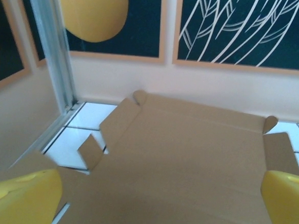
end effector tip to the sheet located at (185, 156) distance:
27.6 cm
